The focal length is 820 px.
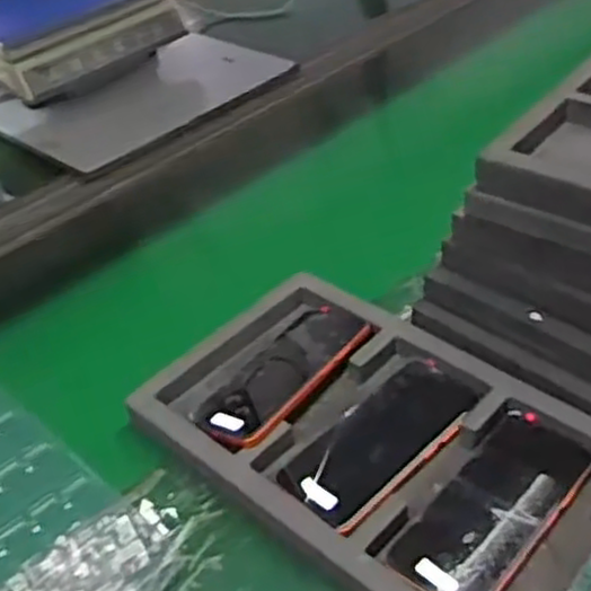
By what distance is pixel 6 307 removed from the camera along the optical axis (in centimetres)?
141.9

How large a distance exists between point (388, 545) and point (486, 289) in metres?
0.244

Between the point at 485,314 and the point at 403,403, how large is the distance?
0.113 metres

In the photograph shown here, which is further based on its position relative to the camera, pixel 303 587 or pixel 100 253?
pixel 100 253

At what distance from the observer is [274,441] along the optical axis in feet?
2.141

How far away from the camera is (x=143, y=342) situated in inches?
59.95

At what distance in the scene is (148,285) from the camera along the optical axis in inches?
60.08

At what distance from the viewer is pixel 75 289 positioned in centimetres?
147.3

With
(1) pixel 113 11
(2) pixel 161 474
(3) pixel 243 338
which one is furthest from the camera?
(1) pixel 113 11

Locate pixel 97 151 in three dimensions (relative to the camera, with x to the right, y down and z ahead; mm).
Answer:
(-274, -199, 1144)

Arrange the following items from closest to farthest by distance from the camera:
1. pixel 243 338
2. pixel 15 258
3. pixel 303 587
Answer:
pixel 303 587, pixel 243 338, pixel 15 258

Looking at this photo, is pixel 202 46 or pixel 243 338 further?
pixel 202 46

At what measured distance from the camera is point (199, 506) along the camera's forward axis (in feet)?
2.139

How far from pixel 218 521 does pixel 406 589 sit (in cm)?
16.4

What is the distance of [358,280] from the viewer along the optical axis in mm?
1545

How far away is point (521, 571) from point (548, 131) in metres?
0.369

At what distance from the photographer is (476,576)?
56.0cm

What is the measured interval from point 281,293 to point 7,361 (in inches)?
31.47

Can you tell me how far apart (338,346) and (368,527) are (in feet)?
0.626

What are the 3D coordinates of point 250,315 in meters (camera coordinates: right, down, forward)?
(-0.043, 0.019, 0.792)

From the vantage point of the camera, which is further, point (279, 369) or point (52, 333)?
point (52, 333)

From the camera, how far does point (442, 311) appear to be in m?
0.748

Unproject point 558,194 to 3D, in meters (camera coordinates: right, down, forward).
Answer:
(0.200, -0.077, 0.619)
